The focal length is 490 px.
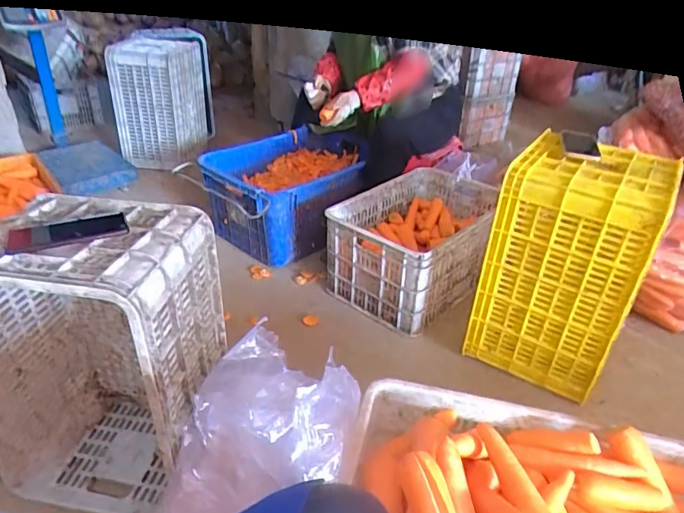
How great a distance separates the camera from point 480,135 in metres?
2.701

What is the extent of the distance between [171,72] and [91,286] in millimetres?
1731

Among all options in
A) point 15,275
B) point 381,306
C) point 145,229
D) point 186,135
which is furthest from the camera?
point 186,135

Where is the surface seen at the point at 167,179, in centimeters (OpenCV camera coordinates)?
(-70.6, -31.3, 195.9)

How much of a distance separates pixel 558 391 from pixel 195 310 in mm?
873

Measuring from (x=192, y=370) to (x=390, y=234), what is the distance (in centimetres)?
97.1

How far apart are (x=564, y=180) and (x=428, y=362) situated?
0.589m

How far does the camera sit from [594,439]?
724mm

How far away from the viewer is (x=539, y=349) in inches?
45.60

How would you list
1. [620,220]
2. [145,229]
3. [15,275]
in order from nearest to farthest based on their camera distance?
1. [15,275]
2. [145,229]
3. [620,220]

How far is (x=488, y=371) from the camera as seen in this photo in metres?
1.266

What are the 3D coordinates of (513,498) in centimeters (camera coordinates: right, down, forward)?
(21.4, 30.4, 62.3)

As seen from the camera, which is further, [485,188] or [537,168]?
[485,188]

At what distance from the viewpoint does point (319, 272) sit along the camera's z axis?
5.073 ft

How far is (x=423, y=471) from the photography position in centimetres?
56.4

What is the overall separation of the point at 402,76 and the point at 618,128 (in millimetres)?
817

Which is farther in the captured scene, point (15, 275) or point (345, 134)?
point (345, 134)

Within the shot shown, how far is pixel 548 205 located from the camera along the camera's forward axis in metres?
1.038

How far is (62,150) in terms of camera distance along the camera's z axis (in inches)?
86.78

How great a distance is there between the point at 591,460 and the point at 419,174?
113.0cm

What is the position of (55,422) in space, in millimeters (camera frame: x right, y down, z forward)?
(-584, 338, 976)

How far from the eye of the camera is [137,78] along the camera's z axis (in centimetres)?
228.0
